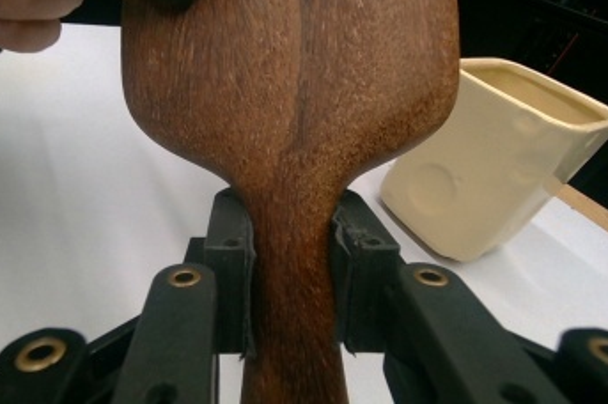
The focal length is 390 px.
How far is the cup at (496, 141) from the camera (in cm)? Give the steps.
Real span ≈ 12.9 cm
Edge pixels: (415, 231), (552, 80)
Span in the image = √((552 - 415)² + (231 - 80)²) = 204 px
Distance from the camera = focal length · real span / span in the image = 390 · 12.9 / 204 = 24.7 cm
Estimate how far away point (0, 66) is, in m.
0.33
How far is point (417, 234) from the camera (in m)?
0.27
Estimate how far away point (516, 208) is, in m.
0.22
